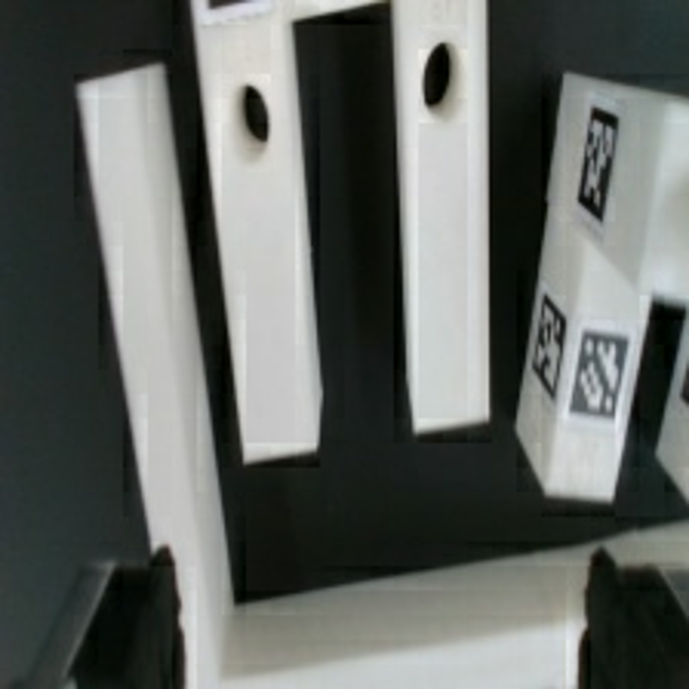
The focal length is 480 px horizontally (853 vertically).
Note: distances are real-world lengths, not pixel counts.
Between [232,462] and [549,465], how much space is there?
0.464ft

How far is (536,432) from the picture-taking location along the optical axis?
0.686 ft

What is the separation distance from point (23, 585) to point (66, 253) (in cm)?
10.7

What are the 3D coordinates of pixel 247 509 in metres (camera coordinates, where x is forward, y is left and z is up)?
(0.237, 0.050, -0.047)

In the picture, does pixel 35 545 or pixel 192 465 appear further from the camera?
pixel 35 545

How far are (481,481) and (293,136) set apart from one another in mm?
129

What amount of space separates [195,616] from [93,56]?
5.47 inches

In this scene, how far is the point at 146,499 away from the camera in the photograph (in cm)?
20.5

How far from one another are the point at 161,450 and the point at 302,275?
7.2 cm

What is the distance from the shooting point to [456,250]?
182mm

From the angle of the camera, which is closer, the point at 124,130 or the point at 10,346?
the point at 124,130

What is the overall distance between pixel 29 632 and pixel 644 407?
312 millimetres

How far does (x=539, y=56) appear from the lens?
0.645 ft

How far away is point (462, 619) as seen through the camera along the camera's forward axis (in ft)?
0.746

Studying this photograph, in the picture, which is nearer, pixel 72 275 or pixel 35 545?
pixel 72 275

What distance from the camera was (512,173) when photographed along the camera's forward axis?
0.206m

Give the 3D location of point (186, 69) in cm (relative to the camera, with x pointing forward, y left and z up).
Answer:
(19.7, 6.6, 6.1)

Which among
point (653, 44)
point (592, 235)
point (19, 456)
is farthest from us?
point (19, 456)

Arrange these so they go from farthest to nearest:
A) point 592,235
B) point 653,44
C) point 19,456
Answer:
point 19,456 > point 653,44 > point 592,235

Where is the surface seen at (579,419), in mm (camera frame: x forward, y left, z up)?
(194, -92, -18)

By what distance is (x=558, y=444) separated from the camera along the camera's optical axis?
196 millimetres

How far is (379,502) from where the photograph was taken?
236 millimetres

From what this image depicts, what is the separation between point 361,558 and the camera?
0.243 meters
